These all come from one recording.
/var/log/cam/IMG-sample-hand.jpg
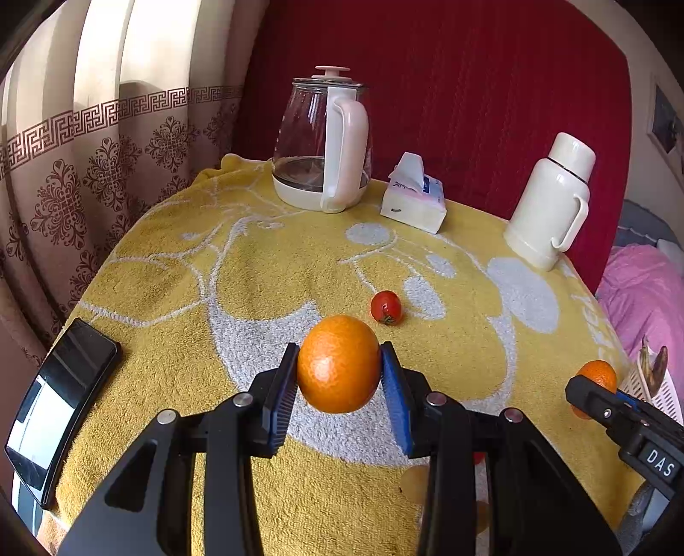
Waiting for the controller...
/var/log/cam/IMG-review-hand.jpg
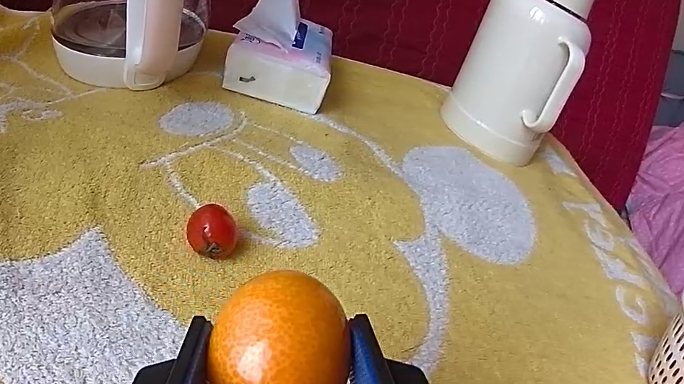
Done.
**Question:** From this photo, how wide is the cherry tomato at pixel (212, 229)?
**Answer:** 28mm, roughly.

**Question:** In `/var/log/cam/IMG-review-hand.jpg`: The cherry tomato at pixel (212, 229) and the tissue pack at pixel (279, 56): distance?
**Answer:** 206mm or so.

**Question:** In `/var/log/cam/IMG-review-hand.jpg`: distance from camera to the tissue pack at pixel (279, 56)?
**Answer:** Maybe 374mm.

